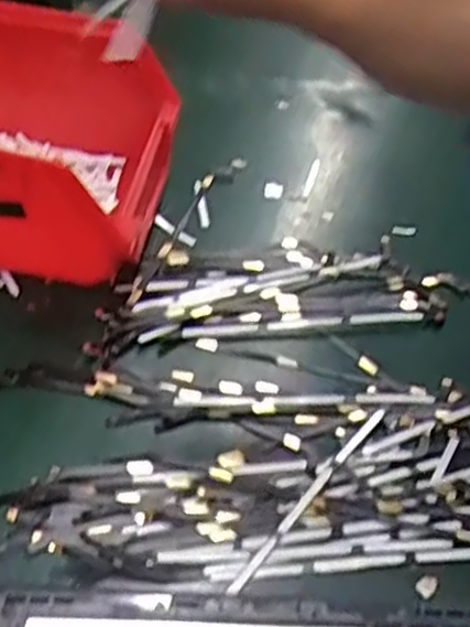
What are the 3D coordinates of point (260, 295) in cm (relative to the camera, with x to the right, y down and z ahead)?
(1.1, -0.8, 37.4)

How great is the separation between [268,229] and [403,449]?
0.430ft

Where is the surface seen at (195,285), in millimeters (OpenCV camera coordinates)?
(-18, -12, 375)

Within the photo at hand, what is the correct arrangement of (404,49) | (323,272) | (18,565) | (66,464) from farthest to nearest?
(323,272)
(66,464)
(18,565)
(404,49)

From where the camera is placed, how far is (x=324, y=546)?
0.974 feet

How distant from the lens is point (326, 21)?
0.786 feet

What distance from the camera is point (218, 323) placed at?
36.0cm

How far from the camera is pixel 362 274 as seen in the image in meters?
0.392

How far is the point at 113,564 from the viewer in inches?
10.97

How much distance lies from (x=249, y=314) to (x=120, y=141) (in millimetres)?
115

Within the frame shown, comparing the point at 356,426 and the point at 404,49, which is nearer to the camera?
the point at 404,49

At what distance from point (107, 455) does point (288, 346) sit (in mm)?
93

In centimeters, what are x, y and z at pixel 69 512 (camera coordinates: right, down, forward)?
(-5.7, 6.9, 29.1)

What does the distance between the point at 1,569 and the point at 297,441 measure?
117mm

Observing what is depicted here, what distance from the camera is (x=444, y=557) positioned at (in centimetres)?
30.1

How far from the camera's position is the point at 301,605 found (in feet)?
0.686

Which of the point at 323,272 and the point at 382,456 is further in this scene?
the point at 323,272

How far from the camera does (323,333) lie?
367mm

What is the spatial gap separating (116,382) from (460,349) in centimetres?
14.6

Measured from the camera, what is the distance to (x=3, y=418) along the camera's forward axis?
319 mm

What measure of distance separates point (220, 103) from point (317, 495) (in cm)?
26.1

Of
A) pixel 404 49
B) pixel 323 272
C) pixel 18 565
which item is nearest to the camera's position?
pixel 404 49

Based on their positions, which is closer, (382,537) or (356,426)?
(382,537)
